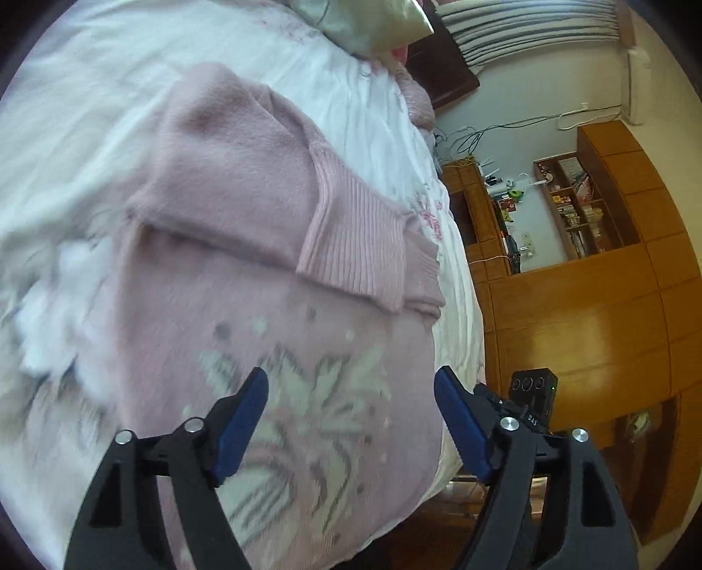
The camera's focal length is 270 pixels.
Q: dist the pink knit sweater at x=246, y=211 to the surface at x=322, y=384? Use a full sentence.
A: A string stretched from the pink knit sweater at x=246, y=211 to the surface at x=322, y=384 would measure 0.154 meters.
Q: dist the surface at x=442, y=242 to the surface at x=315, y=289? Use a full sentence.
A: A string stretched from the surface at x=442, y=242 to the surface at x=315, y=289 would measure 0.488 meters.
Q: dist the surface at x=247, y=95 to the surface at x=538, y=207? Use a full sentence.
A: A string stretched from the surface at x=247, y=95 to the surface at x=538, y=207 would measure 2.898 meters.
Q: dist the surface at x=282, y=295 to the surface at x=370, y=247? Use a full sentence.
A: A string stretched from the surface at x=282, y=295 to the surface at x=370, y=247 would measure 0.150 meters.
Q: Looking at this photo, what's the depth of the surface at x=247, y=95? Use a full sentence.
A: The surface at x=247, y=95 has a depth from the camera of 0.189 meters.
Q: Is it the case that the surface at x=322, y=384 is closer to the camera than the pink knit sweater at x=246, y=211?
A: No.
